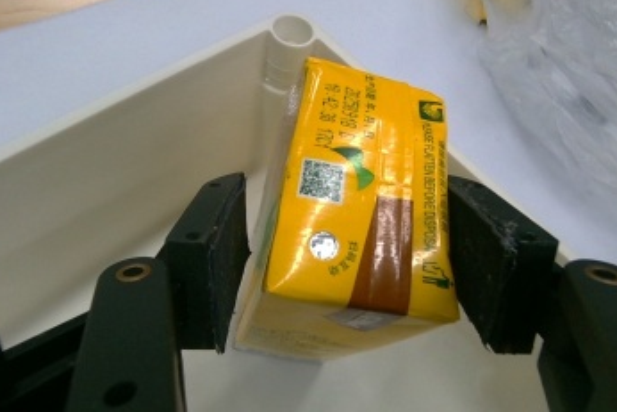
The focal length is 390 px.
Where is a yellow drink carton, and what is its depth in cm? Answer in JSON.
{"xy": [352, 286], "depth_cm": 7.5}
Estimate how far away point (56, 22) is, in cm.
23.2
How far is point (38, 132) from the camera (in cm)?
10.6
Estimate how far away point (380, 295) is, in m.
0.08
